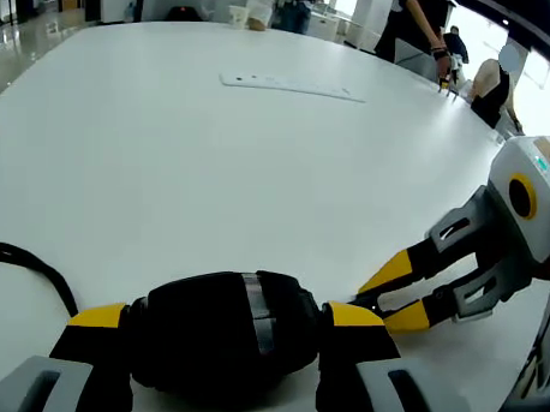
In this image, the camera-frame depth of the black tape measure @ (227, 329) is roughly 7 centimeters.
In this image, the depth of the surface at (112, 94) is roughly 29 centimeters.
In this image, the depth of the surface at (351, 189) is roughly 28 centimeters.
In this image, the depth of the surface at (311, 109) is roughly 38 centimeters.
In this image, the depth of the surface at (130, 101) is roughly 29 centimeters.
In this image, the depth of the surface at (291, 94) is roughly 41 centimeters.
